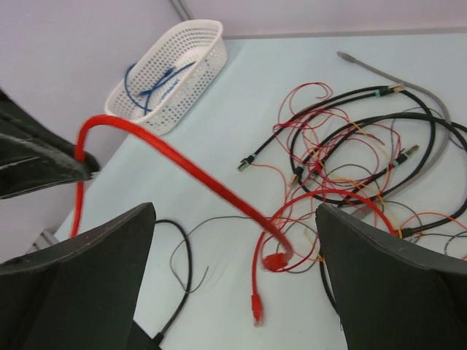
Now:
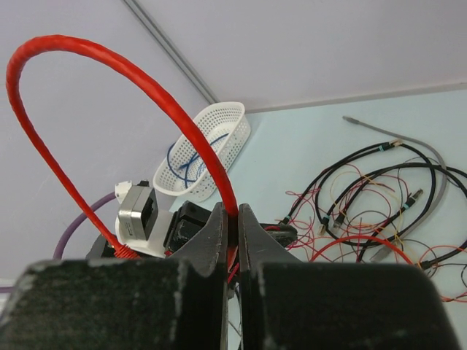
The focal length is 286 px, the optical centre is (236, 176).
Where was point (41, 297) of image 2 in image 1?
on the gripper
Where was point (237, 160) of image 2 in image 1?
[207, 91]
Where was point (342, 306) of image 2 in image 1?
on the gripper
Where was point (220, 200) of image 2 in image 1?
[181, 137]
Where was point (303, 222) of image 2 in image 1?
[273, 168]
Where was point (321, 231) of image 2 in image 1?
[292, 182]
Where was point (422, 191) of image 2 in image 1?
[417, 147]
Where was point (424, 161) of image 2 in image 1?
[425, 112]
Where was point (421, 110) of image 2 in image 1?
[432, 52]
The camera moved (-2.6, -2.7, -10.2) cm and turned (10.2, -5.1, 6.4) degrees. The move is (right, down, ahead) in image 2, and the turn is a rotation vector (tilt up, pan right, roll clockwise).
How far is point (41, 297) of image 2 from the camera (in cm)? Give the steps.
In image 1: it moves with the camera, so can't triangulate
Depth by eye ~ 3.1 cm
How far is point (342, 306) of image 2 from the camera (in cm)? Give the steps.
In image 1: it moves with the camera, so can't triangulate
Depth by eye ~ 3.0 cm
